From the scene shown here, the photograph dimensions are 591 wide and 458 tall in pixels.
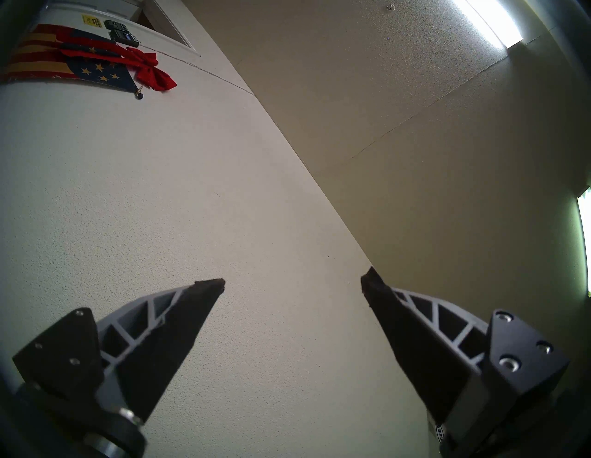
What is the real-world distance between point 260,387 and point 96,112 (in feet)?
2.71

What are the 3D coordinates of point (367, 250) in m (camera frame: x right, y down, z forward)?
(0.654, 0.233, 1.924)

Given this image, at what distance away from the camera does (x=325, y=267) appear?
1.16m

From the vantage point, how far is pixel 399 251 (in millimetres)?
1834

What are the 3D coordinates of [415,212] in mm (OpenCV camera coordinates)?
(975, -89, 1714)

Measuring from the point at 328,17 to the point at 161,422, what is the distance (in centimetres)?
237.9

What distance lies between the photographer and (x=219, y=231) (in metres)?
0.68

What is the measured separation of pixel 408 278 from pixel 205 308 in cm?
210.3

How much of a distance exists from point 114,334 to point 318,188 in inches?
73.14

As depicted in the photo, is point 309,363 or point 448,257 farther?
point 448,257

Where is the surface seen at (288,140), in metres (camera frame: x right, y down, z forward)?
(-0.033, -0.719, 1.906)

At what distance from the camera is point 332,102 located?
171.0 cm

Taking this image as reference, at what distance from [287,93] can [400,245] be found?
5.207ft

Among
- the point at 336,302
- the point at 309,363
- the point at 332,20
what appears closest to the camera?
the point at 309,363

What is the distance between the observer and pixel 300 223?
1194 millimetres

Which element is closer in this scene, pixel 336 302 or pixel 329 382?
pixel 329 382

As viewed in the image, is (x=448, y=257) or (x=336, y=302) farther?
(x=448, y=257)

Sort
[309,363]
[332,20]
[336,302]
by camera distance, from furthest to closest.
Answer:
[332,20]
[336,302]
[309,363]

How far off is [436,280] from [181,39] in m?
2.67

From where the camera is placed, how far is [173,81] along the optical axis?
2.759 feet

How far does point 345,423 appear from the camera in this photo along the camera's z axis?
2.052ft

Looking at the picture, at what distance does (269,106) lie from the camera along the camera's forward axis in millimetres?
1879

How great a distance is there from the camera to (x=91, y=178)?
42.5cm
